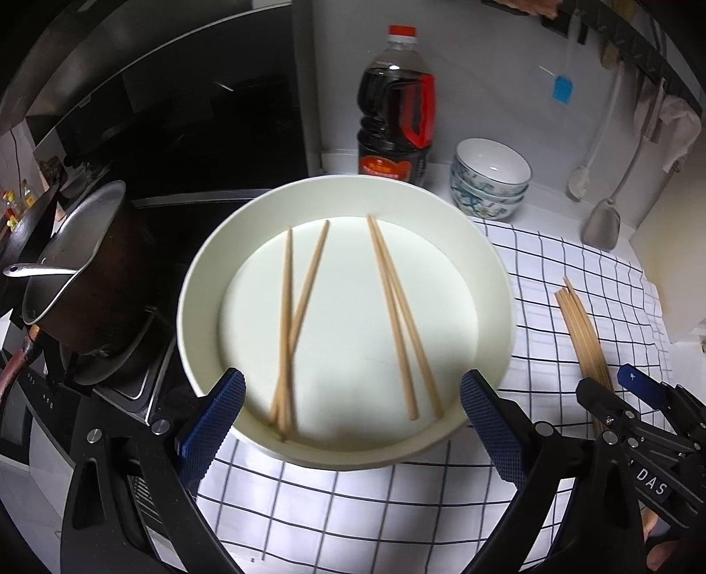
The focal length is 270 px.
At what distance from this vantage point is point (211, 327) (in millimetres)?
239

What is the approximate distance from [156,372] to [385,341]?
0.832 feet

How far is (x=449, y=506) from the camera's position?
0.569 feet

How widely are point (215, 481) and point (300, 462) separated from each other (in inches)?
4.92

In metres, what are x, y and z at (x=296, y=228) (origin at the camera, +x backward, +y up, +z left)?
(-0.318, 0.082, 0.068)

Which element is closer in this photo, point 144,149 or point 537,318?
point 537,318

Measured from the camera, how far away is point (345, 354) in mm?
235

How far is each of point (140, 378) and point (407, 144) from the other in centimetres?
42.3

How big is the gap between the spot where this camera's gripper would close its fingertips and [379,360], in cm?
10.6

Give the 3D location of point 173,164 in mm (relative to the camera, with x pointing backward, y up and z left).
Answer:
(-357, 229, 313)

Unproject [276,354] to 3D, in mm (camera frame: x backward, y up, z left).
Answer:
(-234, -53, 69)

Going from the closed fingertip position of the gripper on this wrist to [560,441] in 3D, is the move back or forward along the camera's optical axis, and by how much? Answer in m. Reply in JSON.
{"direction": "back", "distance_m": 0.076}

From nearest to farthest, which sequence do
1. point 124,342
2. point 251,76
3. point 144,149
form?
point 124,342, point 251,76, point 144,149

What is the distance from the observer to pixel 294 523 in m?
0.166

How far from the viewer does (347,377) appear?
22.4 cm

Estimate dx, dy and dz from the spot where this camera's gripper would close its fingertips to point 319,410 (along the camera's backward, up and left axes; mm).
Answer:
(-77, -59, 27)

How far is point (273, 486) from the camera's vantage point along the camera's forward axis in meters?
0.185

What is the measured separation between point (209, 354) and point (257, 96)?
31.3cm

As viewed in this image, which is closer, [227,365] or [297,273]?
[227,365]

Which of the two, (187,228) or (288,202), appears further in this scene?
(187,228)

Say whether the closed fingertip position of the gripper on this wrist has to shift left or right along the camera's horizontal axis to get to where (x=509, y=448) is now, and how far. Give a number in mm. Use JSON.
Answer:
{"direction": "right", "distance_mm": 49}

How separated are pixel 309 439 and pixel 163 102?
1.583ft

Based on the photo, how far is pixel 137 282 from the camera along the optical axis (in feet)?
0.681

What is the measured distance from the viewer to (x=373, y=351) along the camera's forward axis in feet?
0.776

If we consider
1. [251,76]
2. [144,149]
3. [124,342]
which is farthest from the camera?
[144,149]

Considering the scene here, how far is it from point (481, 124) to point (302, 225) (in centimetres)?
31.6

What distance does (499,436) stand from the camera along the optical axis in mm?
72
